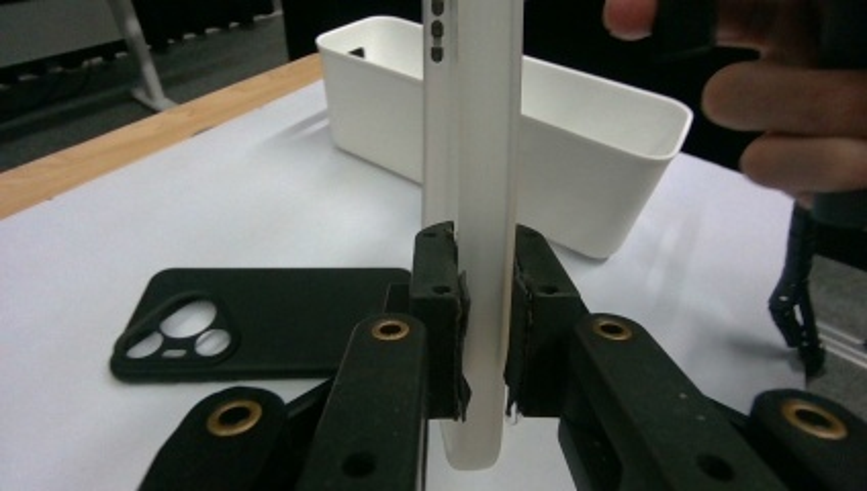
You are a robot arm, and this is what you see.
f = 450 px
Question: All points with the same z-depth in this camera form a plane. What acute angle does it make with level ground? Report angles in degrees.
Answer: 47

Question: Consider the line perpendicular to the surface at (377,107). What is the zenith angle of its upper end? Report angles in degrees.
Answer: 87

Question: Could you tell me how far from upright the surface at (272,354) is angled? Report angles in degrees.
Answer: 88

